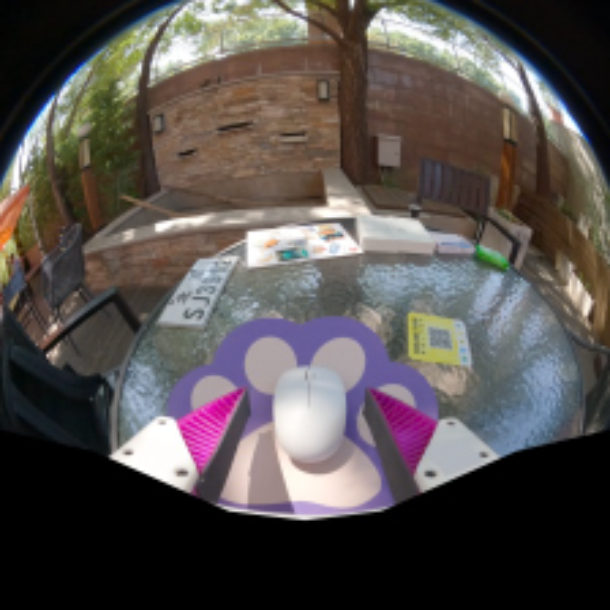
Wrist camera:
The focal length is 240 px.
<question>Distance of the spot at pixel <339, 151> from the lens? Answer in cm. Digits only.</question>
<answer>248.6</answer>
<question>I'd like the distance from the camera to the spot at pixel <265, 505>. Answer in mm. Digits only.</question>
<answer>139</answer>
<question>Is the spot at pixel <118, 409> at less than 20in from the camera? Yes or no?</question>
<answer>yes</answer>
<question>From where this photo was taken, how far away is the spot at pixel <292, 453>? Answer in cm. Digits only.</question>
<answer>15.2</answer>
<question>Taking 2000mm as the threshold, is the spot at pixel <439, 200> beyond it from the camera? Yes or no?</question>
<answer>no</answer>
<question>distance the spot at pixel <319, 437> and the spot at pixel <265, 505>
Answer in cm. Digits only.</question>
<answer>8.5</answer>
